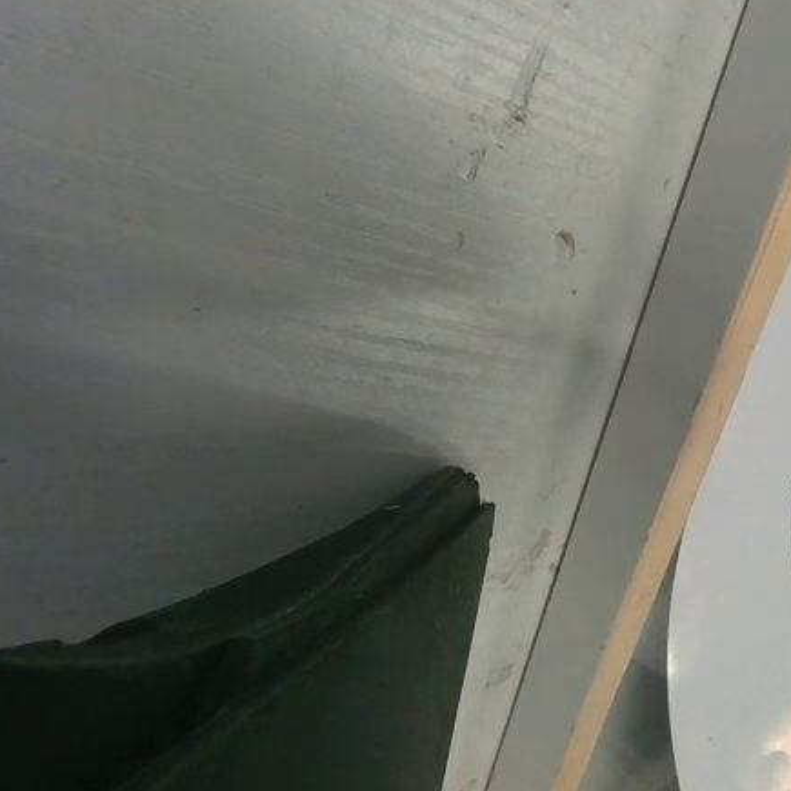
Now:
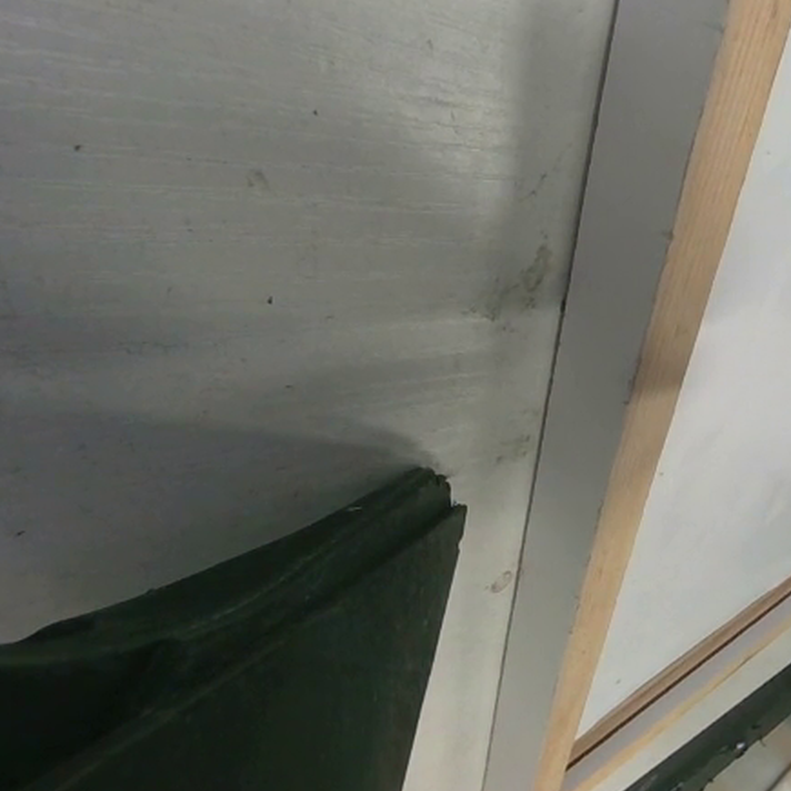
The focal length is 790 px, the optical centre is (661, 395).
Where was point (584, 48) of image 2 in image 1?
[593, 410]
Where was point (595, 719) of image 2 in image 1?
out of view
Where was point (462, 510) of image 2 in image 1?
on the gripper
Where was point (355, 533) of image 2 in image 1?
on the gripper
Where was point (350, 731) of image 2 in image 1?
on the gripper
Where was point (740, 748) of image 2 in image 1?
out of view
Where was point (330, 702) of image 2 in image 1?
on the gripper
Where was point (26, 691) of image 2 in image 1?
on the gripper
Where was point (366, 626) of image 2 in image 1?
on the gripper
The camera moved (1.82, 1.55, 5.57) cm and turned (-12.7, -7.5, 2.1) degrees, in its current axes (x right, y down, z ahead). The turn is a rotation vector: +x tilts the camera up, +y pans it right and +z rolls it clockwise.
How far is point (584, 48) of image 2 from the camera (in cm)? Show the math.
Match in image 1: (593, 410)
Lens distortion: small
Corrected for the turn = (593, 410) rotated by (12.7, 7.5, -2.1) degrees = (694, 233)
Parallax in y = 233 − 48 = 185 px
Pixels from centre = 233 − 395 = -162 px
Depth = (focal length × move down − pixels from centre × move ahead) ÷ parallax = (790 × 1.55 − (-162) × 5.57) ÷ 185 = (1224.5 − (-902.34)) ÷ 185 = 2126.84 ÷ 185 = 11.5 cm
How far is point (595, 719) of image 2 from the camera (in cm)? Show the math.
Match in image 1: out of view, so can't triangulate
Depth by eye ≈ 27.9 cm
